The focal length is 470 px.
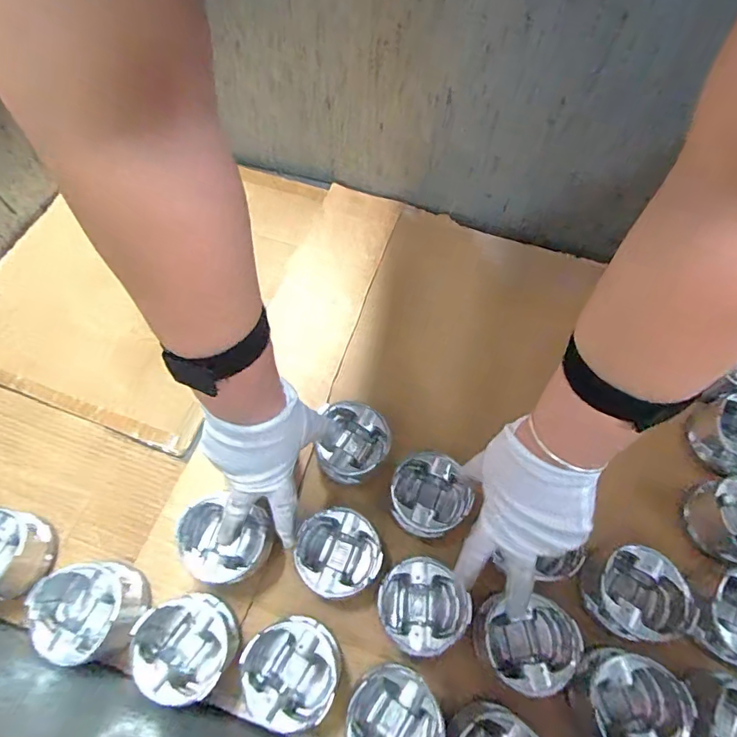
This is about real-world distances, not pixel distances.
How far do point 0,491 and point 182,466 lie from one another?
21.8cm

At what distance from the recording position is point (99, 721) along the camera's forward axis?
42.6 centimetres

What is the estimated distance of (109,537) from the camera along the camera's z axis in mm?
523

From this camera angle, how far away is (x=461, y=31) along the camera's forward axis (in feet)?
1.686

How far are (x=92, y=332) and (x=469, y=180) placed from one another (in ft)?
1.884

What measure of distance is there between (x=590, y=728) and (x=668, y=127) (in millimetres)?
619

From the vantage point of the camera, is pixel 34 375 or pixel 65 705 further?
pixel 34 375

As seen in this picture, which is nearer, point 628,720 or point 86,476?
point 628,720

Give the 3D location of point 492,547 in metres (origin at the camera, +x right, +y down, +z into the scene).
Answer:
(0.104, 0.151, 0.396)

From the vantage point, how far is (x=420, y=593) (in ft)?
1.605

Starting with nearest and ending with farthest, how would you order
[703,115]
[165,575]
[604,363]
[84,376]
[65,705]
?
[703,115] → [604,363] → [65,705] → [165,575] → [84,376]

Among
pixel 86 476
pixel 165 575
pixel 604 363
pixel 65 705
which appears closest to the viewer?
pixel 604 363

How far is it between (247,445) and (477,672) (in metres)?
0.348

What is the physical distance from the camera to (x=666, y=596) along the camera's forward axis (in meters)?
0.479

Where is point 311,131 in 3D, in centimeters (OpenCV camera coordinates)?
(-8.4, -35.2, 69.8)

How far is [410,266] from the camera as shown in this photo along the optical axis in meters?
0.733

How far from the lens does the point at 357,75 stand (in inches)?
23.52

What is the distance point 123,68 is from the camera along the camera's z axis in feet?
0.657

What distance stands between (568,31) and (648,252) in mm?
377

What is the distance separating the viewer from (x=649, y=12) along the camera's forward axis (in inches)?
17.48

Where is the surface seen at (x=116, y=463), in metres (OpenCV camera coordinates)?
(-0.303, 0.114, 0.564)

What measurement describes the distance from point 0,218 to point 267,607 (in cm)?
69.1

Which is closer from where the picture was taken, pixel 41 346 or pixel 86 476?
pixel 86 476
